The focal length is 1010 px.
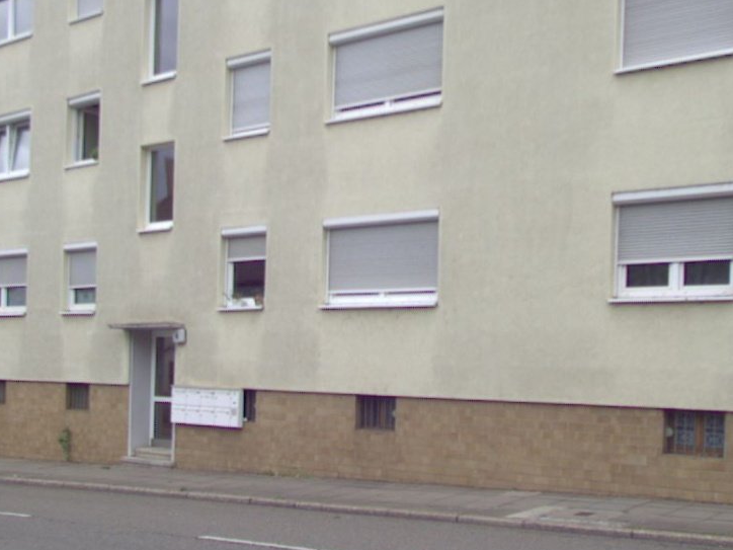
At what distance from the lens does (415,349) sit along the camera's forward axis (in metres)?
15.1

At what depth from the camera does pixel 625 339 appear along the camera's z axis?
13.1 m

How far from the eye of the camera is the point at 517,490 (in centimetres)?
1380

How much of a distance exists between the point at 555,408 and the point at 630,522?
9.10 feet

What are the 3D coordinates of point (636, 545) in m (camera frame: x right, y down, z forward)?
(2.70, 2.63, 10.00)

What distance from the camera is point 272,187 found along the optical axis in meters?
17.1

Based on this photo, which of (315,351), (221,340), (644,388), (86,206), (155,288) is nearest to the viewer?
(644,388)

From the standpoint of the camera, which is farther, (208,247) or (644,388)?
(208,247)

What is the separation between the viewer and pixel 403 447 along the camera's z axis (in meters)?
15.1

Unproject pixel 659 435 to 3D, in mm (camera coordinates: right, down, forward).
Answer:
(3690, 1966, 12754)

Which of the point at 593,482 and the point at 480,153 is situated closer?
the point at 593,482

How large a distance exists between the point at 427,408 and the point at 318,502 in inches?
94.7

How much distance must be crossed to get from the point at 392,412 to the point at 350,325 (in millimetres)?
1499

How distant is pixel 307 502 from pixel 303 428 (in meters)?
2.89

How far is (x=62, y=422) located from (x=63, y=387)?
0.70m

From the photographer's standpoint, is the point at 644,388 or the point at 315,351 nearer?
the point at 644,388

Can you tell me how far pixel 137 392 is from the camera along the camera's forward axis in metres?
19.0

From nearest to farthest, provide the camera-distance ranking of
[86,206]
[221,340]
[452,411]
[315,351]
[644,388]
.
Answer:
[644,388] < [452,411] < [315,351] < [221,340] < [86,206]

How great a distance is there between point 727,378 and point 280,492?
6436 mm

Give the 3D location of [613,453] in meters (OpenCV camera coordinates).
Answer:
(3.20, 2.26, 13.12)

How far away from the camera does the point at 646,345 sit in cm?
1293

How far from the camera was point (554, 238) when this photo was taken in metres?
13.8

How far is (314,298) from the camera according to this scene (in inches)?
642
